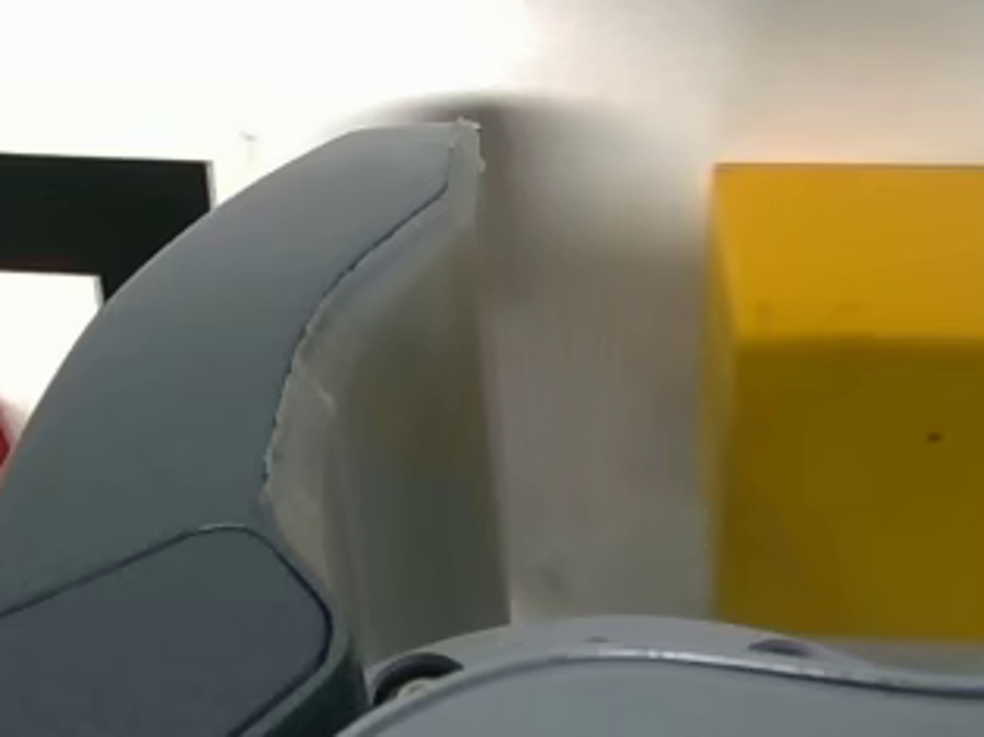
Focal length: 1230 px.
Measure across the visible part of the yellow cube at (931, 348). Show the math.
Actual size: about 5.4 cm
Opposite edges: (923, 636), (936, 169)
Apparent size = sqrt((936 - 923)^2 + (636 - 169)^2) = 467 px
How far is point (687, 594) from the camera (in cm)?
18.6
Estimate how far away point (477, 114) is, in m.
0.154
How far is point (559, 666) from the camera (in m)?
0.064
